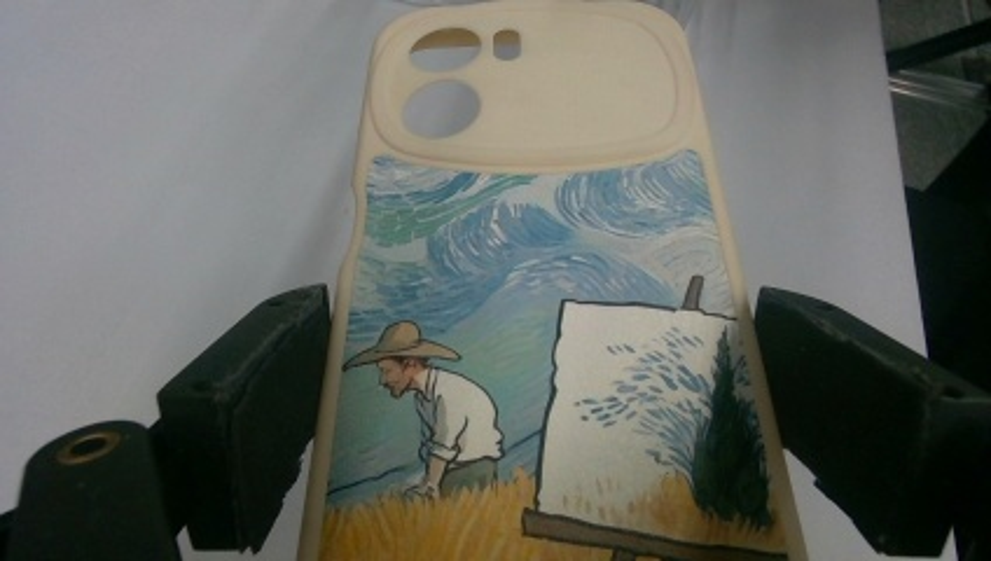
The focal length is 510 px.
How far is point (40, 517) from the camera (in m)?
0.05
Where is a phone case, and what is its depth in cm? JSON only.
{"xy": [545, 428], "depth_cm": 7.8}
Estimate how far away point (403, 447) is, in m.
0.08
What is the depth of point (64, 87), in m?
0.25
